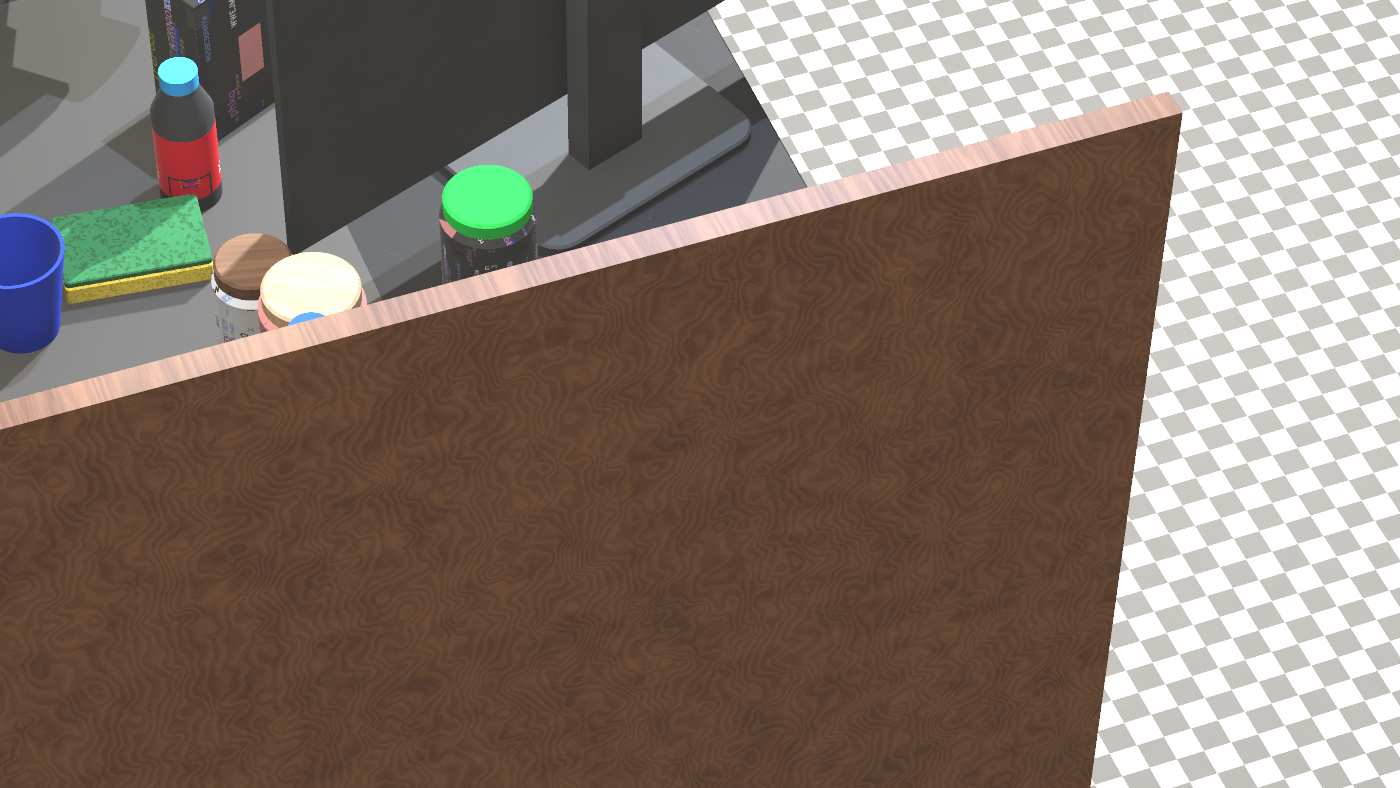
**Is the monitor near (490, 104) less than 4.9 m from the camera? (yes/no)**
Yes.

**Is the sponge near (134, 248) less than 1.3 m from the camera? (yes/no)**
No.

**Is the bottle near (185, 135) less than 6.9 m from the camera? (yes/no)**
Yes.

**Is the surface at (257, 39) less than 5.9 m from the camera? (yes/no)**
Yes.

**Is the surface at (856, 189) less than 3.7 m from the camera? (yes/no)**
Yes.

